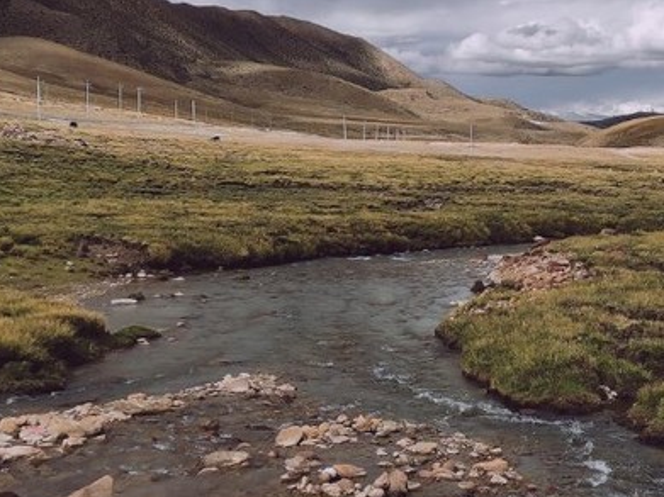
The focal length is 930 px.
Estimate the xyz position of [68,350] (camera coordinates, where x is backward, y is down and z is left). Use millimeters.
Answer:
(-25612, 2569, 6356)

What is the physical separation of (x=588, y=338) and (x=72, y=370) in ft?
41.6

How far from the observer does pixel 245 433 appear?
18752 mm

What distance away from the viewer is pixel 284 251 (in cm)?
4409

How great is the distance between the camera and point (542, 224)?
53629mm

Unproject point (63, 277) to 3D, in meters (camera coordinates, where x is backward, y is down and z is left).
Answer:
(-37.82, 1.07, 9.56)

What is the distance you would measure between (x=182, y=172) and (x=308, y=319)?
4581 cm

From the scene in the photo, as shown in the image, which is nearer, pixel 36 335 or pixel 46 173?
pixel 36 335

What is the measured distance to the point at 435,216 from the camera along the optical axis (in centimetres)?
5367

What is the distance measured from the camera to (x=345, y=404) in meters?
20.6

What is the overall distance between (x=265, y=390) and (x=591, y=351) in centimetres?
759

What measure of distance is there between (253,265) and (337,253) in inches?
204

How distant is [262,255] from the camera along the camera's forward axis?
43.0 meters

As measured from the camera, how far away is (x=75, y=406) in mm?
21580

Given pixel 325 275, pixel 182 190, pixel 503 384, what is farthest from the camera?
pixel 182 190

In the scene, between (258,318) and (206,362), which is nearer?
(206,362)

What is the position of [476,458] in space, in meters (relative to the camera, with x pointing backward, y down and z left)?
(-16.71, 3.82, -2.61)

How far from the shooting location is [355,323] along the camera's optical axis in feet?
97.3

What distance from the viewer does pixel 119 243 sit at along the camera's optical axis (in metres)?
42.3

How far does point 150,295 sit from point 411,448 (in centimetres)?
1930

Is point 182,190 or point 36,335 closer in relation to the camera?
point 36,335

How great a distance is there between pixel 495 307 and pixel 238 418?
33.9 ft

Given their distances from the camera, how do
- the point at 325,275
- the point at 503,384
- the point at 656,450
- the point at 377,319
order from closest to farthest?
1. the point at 656,450
2. the point at 503,384
3. the point at 377,319
4. the point at 325,275
